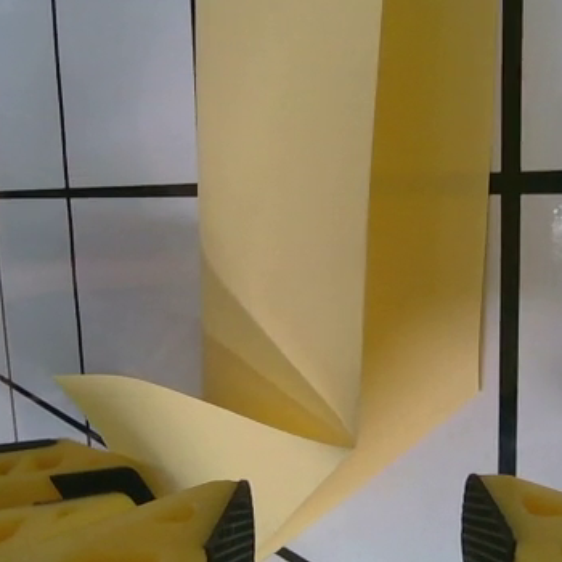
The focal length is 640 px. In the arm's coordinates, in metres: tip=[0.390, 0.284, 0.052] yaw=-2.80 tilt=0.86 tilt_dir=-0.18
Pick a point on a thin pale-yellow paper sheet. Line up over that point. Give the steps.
Thin pale-yellow paper sheet: pixel (347, 32)
Spot straight below the gripper: (504, 444)
Gap right in the picture ≈ -0.032 m
Gap up in the picture ≈ 0.081 m
Picture right, in the arm's axes = (cos(yaw), sin(yaw)) = (cos(-2.80), sin(-2.80)) = (-0.942, -0.335)
Picture up, in the arm's axes = (-sin(yaw), cos(yaw)) = (0.335, -0.942)
Move = gap right × picture right + gap up × picture up = -0.032 × (-0.942, -0.335) + 0.081 × (0.335, -0.942) = (0.057, -0.066) m
New position = tip + move = (0.390, 0.284) + (0.057, -0.066) = (0.447, 0.218) m
Distance to move = √(0.057² + (-0.066)²) = 0.087 m
Lined up before moving (within 0.02 m)? 0.087 ≥ 0.02, so no
